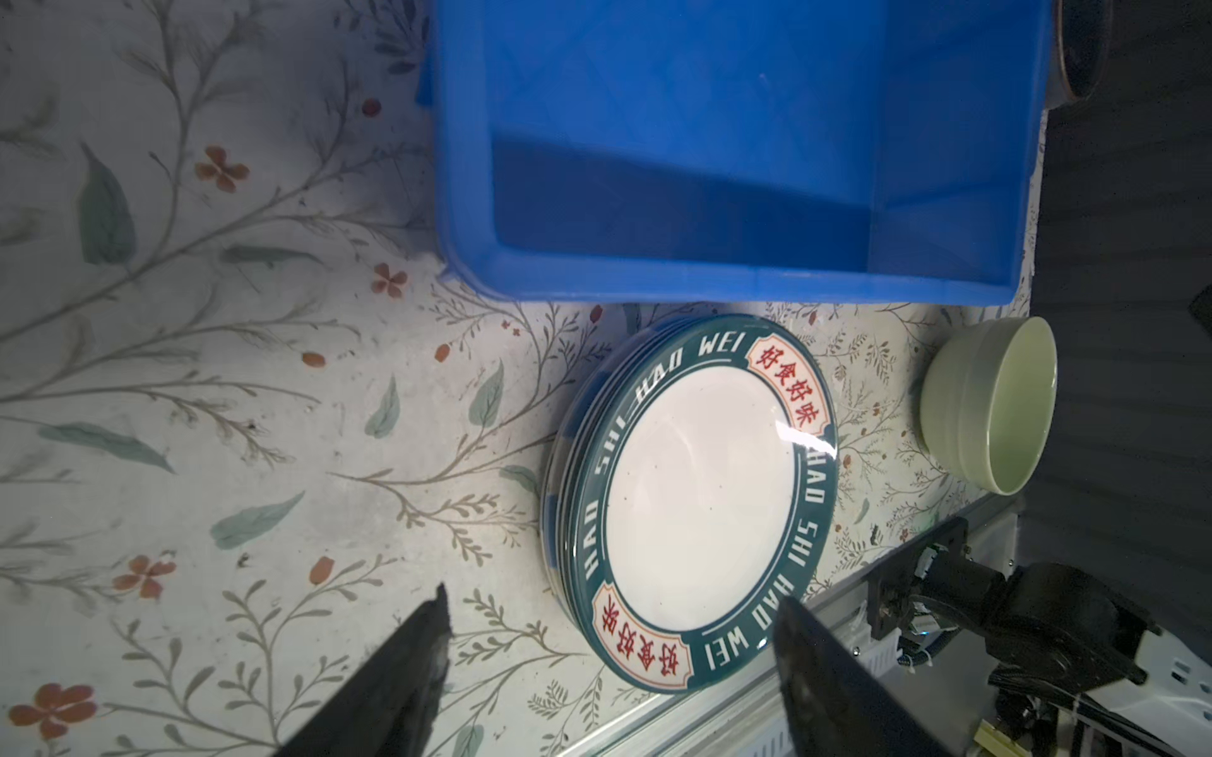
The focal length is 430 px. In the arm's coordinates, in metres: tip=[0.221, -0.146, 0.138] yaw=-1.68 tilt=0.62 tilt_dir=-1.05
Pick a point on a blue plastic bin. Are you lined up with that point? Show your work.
Blue plastic bin: pixel (679, 148)
Spot straight below the gripper: (465, 461)
Error right in the image ≈ 0.124 m
Error up in the image ≈ 0.155 m
Image right, in the arm's axes = (cos(yaw), sin(yaw)) = (cos(-1.68), sin(-1.68)) = (-0.109, -0.994)
Image up, in the arm's axes = (-sin(yaw), cos(yaw)) = (0.994, -0.109)
Move = error right · image right + error up · image up = 0.124 · (-0.109, -0.994) + 0.155 · (0.994, -0.109) = (0.141, -0.140) m
Goal = tip + move = (0.221, -0.146) + (0.141, -0.140) = (0.362, -0.286) m
Distance to move = √(0.141² + (-0.140)²) = 0.199 m
Lined up (within 0.02 m)? 0.199 ≥ 0.02, so no
